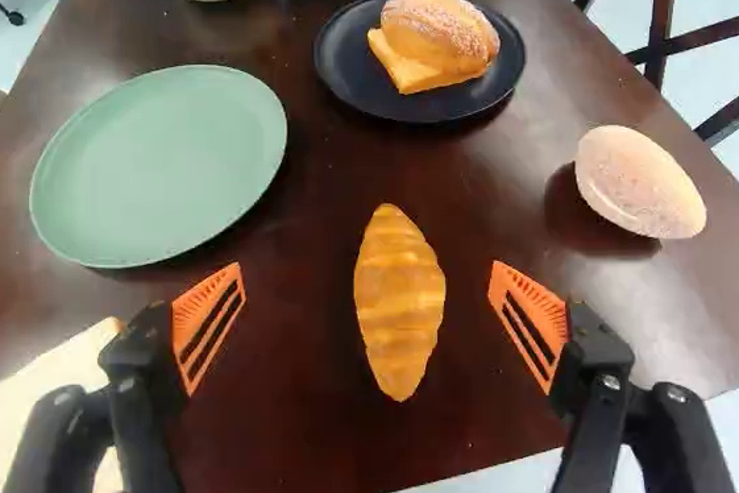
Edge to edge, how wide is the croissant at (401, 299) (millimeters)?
62 mm
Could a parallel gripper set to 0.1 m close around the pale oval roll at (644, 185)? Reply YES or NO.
YES
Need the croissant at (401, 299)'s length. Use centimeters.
13.6 cm
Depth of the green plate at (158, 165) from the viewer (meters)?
0.315 m
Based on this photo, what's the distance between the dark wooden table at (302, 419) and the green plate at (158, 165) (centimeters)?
27.2 cm
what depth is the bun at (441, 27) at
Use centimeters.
30.4 cm
